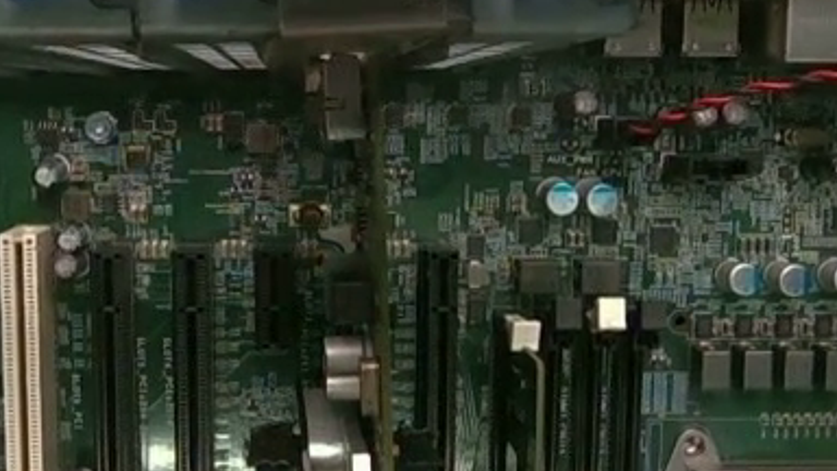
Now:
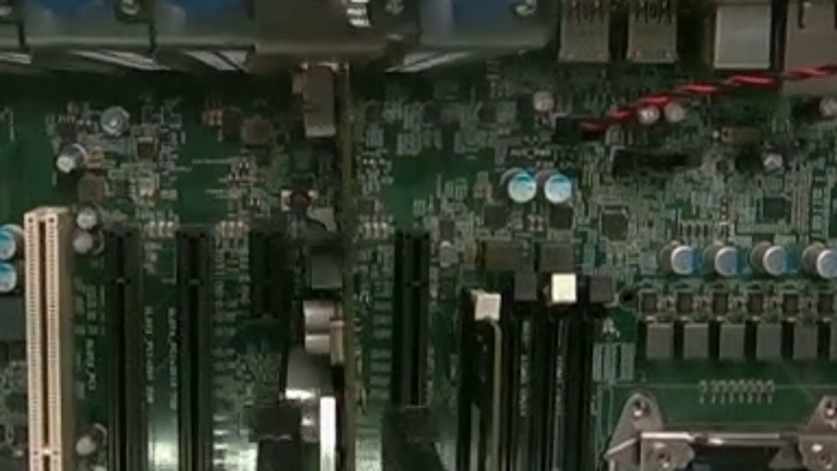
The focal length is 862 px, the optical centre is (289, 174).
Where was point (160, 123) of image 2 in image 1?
[152, 129]
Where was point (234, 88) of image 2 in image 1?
[236, 89]
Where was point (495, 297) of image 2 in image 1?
[535, 325]
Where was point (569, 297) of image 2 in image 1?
[618, 324]
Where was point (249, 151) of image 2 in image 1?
[253, 160]
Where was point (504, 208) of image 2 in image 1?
[540, 222]
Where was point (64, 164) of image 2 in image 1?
[43, 177]
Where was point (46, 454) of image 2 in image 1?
out of view
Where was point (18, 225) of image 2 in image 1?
out of view
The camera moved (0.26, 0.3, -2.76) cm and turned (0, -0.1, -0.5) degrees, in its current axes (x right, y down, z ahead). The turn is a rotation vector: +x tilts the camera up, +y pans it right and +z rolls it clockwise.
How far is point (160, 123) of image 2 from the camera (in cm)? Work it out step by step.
Match in image 1: (152, 129)
Lens distortion: small
Corrected for the turn = (152, 129) rotated by (0, 0.1, 0.5) degrees = (154, 128)
Shift in x = 154 - 160 = -6 px, too small to triangulate
Estimated depth ≈ 24.3 cm
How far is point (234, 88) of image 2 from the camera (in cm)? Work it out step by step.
Match in image 1: (236, 89)
Lens distortion: small
Corrected for the turn = (236, 89) rotated by (0, 0.1, 0.5) degrees = (238, 89)
Shift in x = 238 - 234 = 4 px, too small to triangulate
Estimated depth ≈ 24.1 cm
